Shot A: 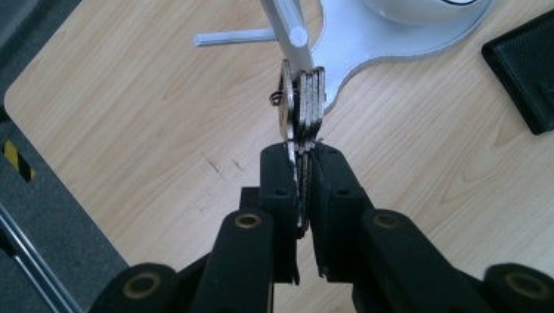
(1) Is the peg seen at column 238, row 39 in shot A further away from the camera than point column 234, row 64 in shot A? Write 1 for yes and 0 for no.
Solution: 0
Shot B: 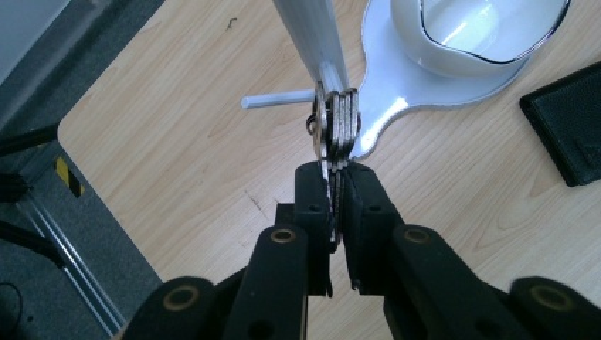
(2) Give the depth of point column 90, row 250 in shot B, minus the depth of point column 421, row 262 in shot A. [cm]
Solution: 107.3
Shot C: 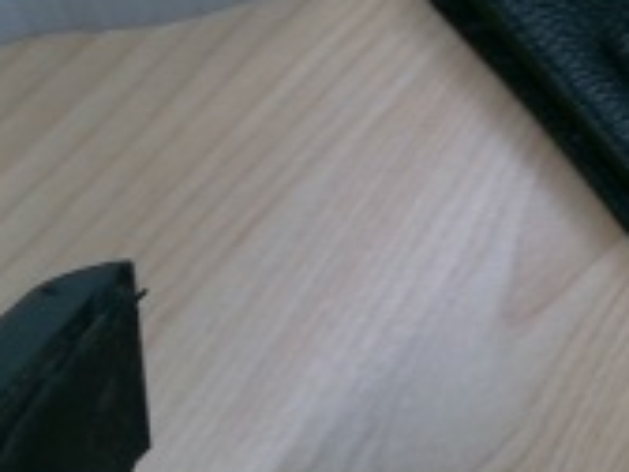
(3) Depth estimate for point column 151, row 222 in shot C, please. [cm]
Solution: 17.6
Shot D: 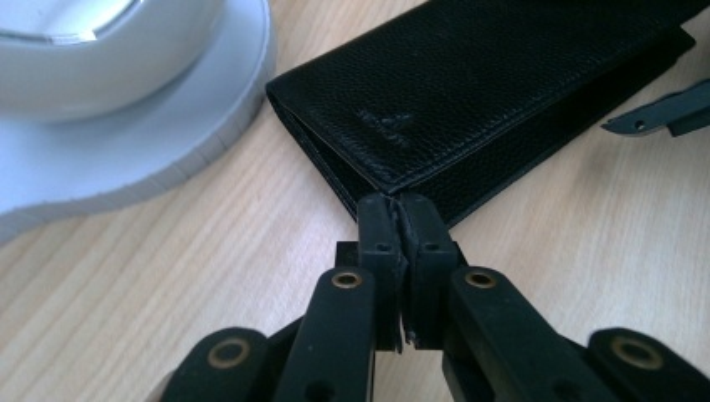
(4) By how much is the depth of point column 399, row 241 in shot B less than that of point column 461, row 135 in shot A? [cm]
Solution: 23.1
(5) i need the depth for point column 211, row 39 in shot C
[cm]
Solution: 19.7
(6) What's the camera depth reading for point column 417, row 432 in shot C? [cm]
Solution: 15.1
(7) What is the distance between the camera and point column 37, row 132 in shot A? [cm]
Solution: 39.0
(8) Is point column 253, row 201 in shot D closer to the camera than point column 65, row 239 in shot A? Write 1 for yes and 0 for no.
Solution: 1
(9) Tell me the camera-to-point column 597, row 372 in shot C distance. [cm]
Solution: 15.3
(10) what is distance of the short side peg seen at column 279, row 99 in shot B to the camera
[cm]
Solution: 18.7
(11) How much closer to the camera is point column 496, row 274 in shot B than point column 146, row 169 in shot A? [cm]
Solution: 7.2
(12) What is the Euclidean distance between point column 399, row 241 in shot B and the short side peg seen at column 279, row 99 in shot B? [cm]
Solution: 13.4
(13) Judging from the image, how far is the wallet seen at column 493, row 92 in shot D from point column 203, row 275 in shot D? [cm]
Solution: 13.0
